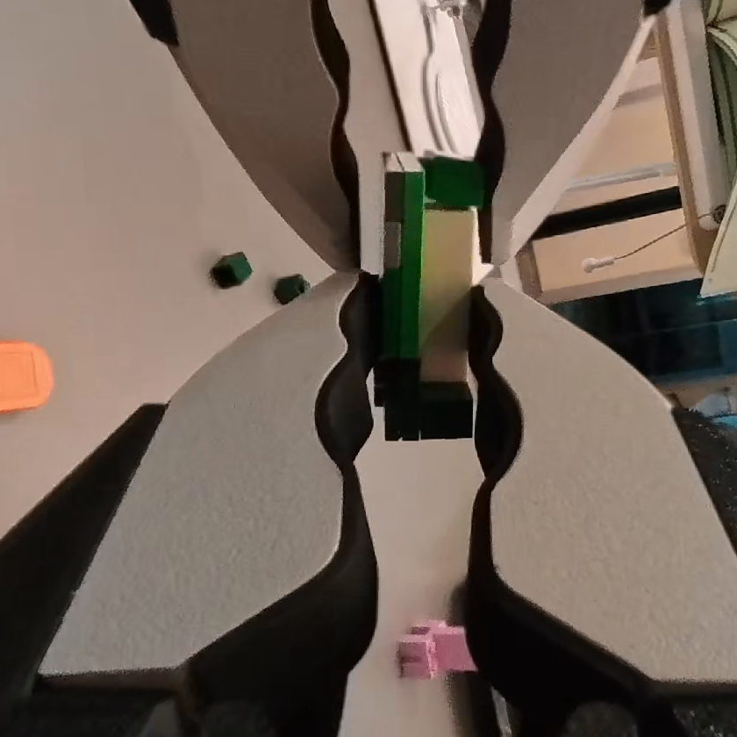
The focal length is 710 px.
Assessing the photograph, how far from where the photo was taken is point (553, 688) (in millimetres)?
70

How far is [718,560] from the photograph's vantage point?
72 mm

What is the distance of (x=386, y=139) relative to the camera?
0.385 metres

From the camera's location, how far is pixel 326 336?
10.7 cm

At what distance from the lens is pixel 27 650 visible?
0.224 feet

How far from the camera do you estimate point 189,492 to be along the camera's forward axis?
3.28 inches

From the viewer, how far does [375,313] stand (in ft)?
0.410

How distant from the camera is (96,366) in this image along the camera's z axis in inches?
7.33

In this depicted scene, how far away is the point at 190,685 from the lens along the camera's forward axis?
0.065m
